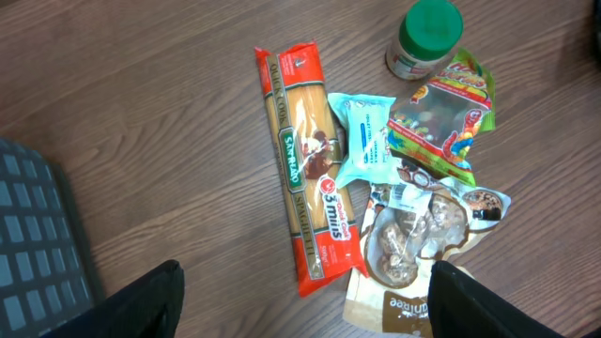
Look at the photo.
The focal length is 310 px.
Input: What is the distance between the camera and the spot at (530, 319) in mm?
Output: 62 mm
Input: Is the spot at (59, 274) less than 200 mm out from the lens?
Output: No
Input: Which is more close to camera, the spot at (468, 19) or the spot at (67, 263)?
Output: The spot at (67, 263)
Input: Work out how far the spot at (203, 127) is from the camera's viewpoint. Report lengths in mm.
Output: 413 mm
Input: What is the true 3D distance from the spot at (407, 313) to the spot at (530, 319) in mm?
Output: 330 mm
